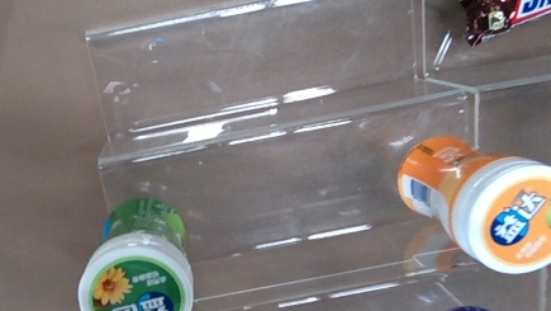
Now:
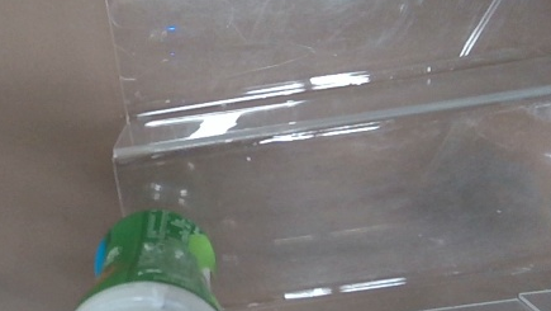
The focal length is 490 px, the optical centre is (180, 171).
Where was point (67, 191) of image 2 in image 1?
[67, 191]
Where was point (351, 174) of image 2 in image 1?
[273, 169]
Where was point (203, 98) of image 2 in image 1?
[162, 120]
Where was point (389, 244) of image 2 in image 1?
[304, 218]
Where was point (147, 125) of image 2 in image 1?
[123, 141]
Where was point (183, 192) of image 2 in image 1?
[152, 188]
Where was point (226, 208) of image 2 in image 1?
[184, 198]
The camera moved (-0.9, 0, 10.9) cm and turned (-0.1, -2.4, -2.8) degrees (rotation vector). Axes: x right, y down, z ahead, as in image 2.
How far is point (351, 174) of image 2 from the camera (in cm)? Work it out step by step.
Same point in image 1: (273, 169)
Lens distortion: small
Corrected for the turn = (273, 169) rotated by (0.1, 2.4, 2.8) degrees = (294, 173)
Shift in x = 294 - 351 = -57 px
Pixels from centre = 294 - 180 = 114 px
Depth = (focal length · move right - pixels from centre · move ahead) / shift = (490 · (-0.9) - 114 · 10.9) / (-57) = (-441 - 1242.6) / (-57) = -1683.6 / (-57) = 29.5 cm
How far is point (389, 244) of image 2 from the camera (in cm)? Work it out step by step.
Same point in image 1: (304, 218)
Lens distortion: small
Corrected for the turn = (304, 218) rotated by (0.1, 2.4, 2.8) degrees = (324, 224)
Shift in x = 324 - 389 = -65 px
Pixels from centre = 324 - 180 = 144 px
Depth = (focal length · move right - pixels from centre · move ahead) / shift = (490 · (-0.9) - 144 · 10.9) / (-65) = (-441 - 1569.6) / (-65) = -2010.6 / (-65) = 30.9 cm
